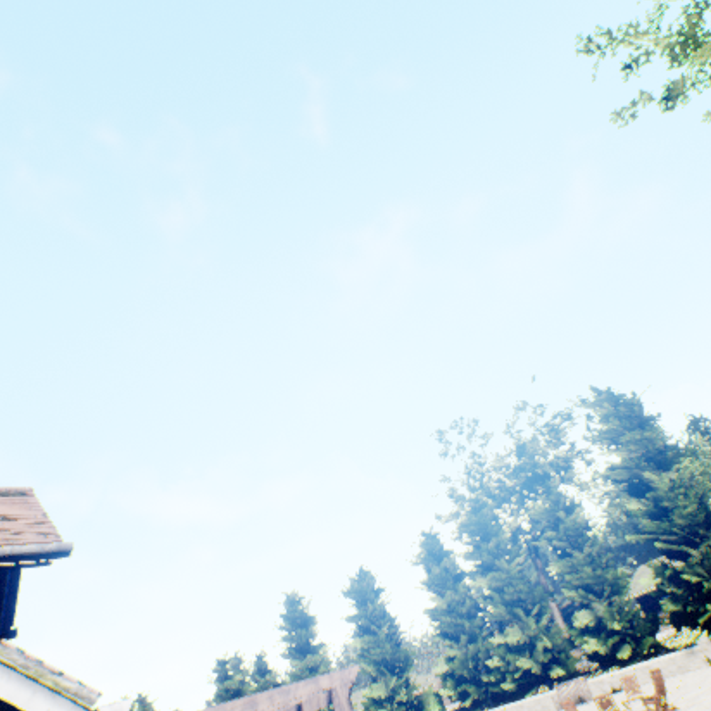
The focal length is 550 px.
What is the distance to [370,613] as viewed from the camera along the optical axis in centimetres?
3782

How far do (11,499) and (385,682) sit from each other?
34.5 meters

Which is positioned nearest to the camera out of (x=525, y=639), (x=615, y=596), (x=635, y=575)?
(x=615, y=596)

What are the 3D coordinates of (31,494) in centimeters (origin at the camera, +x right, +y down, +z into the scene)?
(-474, 209, 809)

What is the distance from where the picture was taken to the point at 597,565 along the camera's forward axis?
27961mm

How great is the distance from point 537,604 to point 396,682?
12.5 metres

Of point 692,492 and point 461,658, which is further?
point 461,658

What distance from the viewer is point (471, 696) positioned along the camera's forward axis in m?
31.1

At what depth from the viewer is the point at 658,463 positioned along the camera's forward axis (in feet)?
90.8

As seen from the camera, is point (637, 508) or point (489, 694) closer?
point (637, 508)

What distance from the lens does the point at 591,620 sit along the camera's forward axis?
27.5 meters

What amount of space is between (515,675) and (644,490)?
12.0m

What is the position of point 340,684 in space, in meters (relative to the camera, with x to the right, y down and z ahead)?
(-0.17, 4.03, 6.37)

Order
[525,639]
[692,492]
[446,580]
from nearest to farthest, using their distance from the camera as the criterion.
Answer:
[692,492], [525,639], [446,580]

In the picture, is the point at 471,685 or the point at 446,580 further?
the point at 446,580

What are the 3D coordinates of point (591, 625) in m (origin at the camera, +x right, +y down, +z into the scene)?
(12.47, 14.35, 27.52)

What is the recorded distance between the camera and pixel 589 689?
23920 millimetres

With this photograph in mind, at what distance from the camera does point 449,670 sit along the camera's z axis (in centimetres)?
3266

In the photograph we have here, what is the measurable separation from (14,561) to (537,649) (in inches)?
1145

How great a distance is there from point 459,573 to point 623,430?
15200 mm

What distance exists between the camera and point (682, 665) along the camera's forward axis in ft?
71.3

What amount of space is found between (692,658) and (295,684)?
75.8ft

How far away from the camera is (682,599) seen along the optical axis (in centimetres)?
2403
